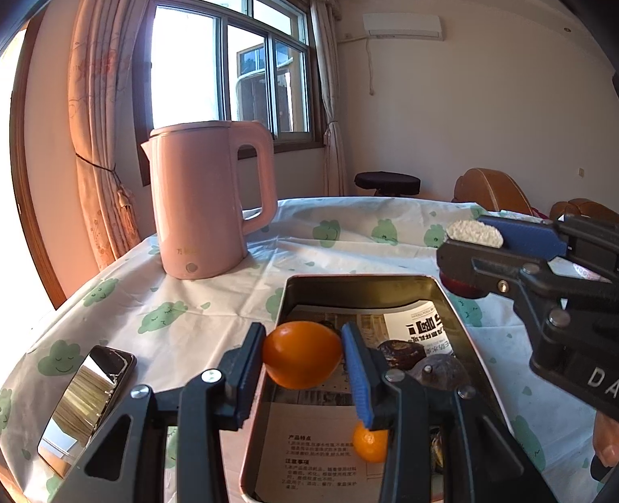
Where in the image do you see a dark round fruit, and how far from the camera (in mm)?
(441, 370), 125 mm

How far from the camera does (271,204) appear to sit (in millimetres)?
356

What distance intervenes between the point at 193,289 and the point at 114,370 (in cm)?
15.5

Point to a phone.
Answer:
(83,402)

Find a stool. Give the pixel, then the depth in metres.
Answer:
[387,183], 1.908 metres

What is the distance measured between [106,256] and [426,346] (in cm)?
92.0

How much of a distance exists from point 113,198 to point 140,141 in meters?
0.297

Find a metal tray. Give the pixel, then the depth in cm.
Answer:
(359, 278), 23.3 cm

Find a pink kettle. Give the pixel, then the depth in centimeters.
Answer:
[208,205], 29.8 centimeters

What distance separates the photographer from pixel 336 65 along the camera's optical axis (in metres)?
1.859

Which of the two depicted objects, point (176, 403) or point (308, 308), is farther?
point (308, 308)

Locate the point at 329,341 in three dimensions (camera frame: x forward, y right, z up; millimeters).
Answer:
(105, 9, -40)

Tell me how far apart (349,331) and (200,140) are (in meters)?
0.277

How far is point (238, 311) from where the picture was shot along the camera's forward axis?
252 mm

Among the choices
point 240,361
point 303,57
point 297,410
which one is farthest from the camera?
point 303,57

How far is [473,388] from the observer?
0.061 m

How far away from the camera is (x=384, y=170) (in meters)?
2.378

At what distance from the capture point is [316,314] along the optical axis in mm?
241

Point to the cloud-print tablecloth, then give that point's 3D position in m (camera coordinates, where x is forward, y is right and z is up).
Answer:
(190,306), at (0.264, -0.143, -0.064)

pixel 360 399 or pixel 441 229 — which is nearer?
pixel 360 399

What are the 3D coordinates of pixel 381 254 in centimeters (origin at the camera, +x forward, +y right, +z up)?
(35.4, 10.7, -0.4)

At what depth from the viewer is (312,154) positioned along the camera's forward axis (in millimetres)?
2083

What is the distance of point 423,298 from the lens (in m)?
0.234
